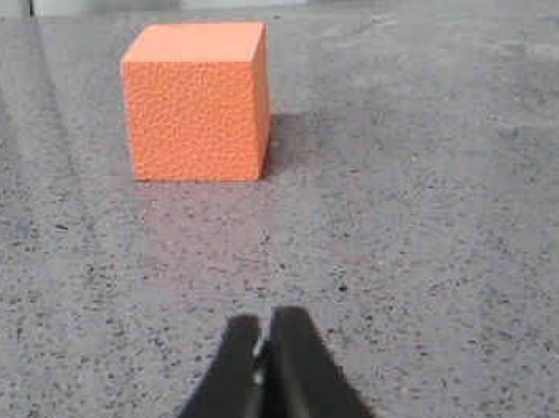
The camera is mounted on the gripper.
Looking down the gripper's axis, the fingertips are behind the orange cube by 236 mm.
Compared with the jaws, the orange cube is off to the left.
